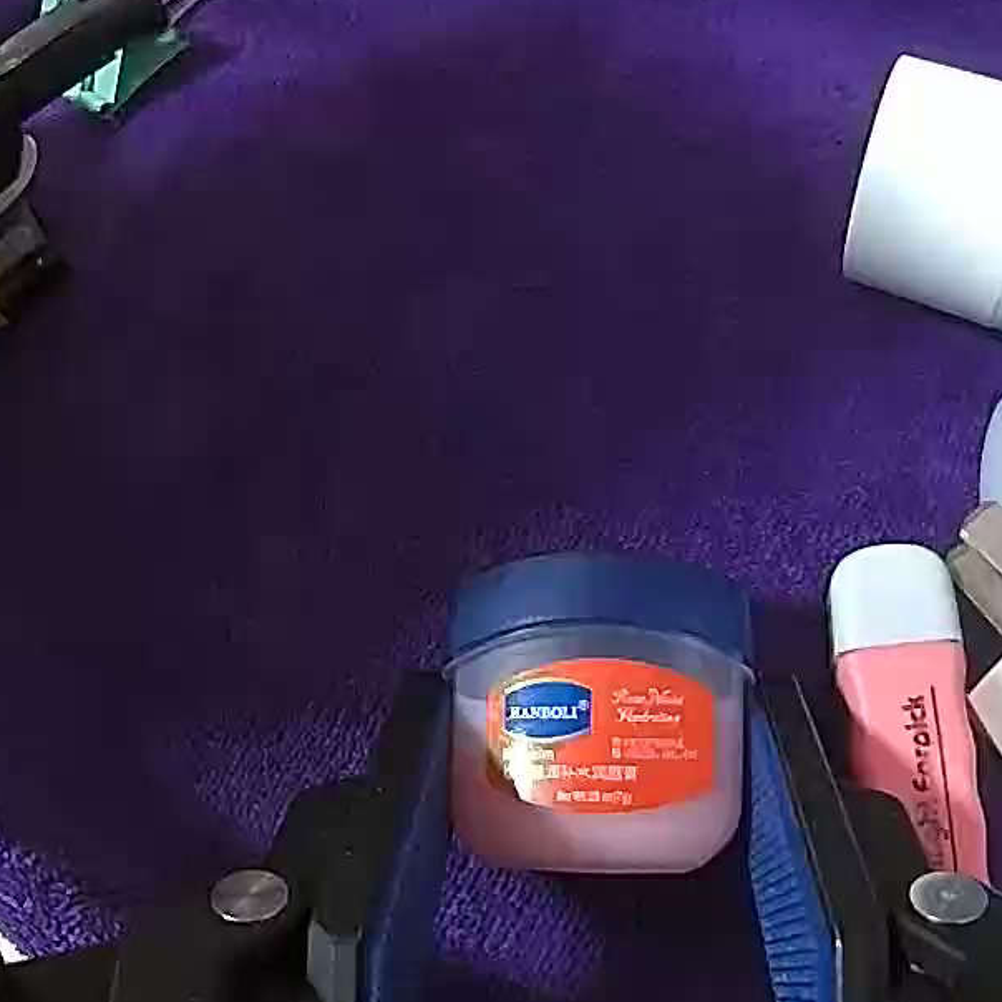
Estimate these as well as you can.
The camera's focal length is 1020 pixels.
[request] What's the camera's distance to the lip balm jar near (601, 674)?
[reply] around 108 millimeters
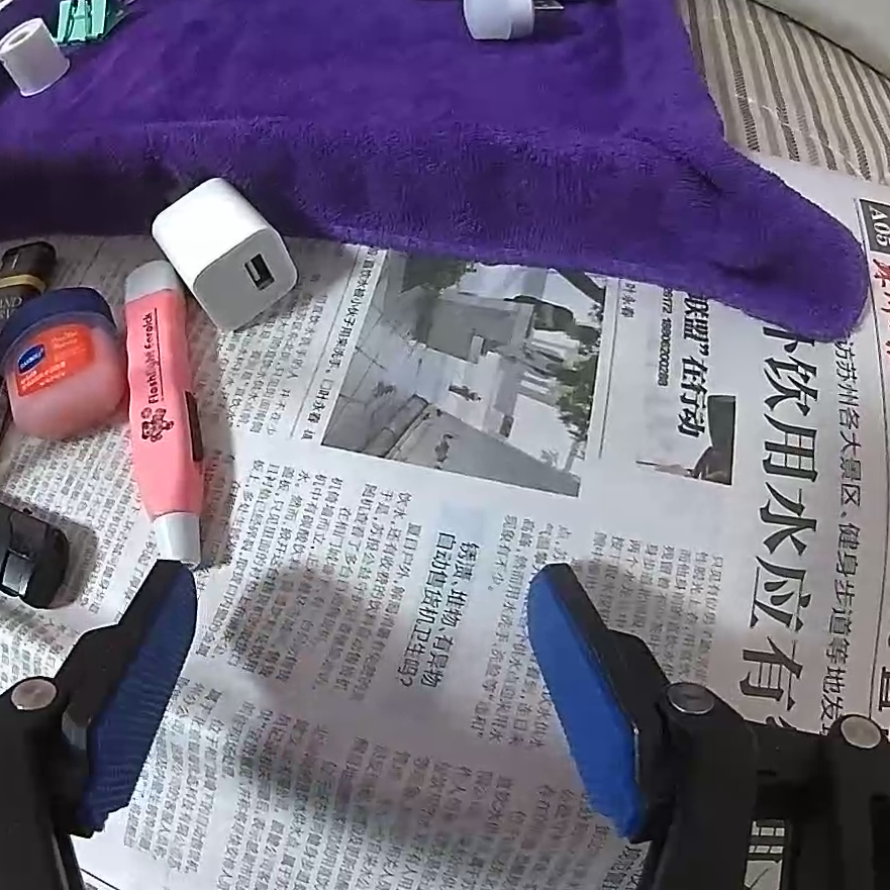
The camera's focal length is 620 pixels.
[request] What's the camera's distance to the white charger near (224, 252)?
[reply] around 143 millimeters
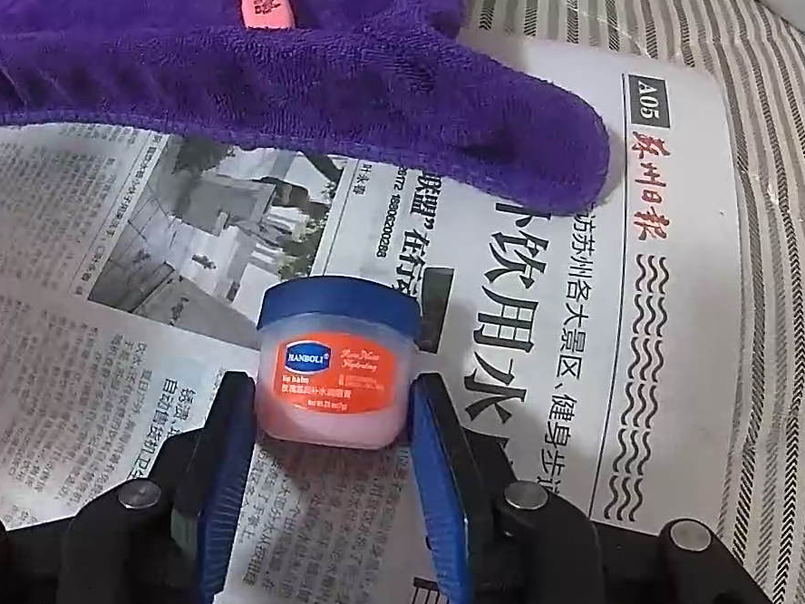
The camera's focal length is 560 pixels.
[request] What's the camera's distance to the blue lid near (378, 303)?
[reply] around 117 millimeters
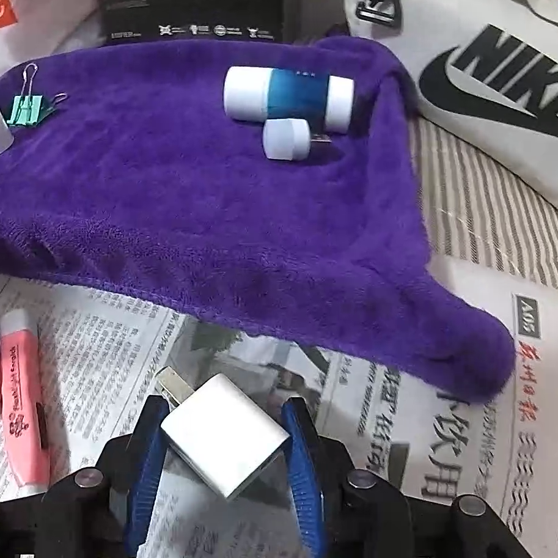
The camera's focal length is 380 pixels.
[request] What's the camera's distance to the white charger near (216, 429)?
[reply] around 105 millimeters
